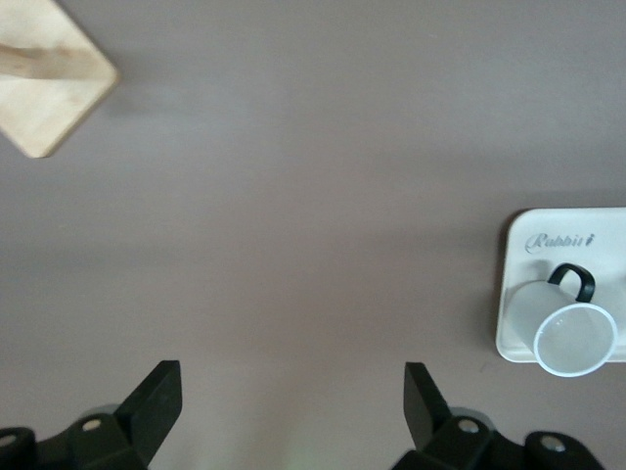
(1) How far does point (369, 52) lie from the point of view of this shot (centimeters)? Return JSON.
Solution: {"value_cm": 44.6}
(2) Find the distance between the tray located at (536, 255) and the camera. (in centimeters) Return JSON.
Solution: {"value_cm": 50.2}
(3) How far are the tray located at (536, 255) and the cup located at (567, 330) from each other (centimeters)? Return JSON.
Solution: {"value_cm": 11.1}
